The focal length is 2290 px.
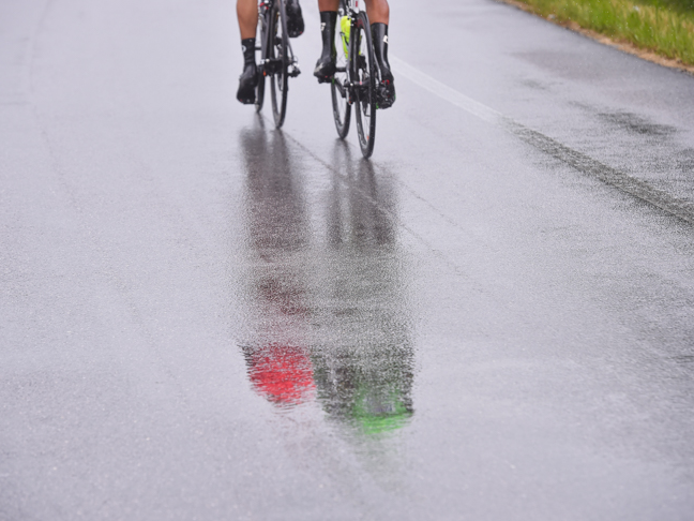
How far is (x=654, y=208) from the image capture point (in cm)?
1472

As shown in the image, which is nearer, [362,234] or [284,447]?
[284,447]

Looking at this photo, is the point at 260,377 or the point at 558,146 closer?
the point at 260,377

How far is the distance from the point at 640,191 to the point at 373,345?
215 inches

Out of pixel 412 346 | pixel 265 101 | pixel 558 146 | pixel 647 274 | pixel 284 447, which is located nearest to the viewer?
pixel 284 447

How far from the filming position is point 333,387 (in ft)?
31.3

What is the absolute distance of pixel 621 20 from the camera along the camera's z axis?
98.4ft

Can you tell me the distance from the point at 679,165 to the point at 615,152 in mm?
958

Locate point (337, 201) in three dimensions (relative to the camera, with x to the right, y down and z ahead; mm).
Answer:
(-63, -408, 15726)

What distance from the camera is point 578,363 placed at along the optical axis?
9.88 m

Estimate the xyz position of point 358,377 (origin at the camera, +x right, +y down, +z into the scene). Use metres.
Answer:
(0.05, 0.50, 9.76)

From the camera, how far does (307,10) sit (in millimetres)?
34966

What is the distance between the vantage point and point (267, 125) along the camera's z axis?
20.8 metres

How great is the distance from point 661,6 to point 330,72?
51.3 feet

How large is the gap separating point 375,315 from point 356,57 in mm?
6772

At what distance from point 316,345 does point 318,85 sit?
14097 mm

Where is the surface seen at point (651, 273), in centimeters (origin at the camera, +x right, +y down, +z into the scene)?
(164, 7, 1231)

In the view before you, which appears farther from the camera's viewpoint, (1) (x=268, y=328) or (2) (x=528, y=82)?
(2) (x=528, y=82)

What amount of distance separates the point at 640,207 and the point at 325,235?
6.96 feet

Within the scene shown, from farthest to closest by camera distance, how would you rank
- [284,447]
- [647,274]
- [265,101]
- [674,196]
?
[265,101], [674,196], [647,274], [284,447]

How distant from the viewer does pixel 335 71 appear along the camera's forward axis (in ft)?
60.3

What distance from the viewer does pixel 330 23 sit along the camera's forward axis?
721 inches

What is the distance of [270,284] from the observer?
12.4 metres
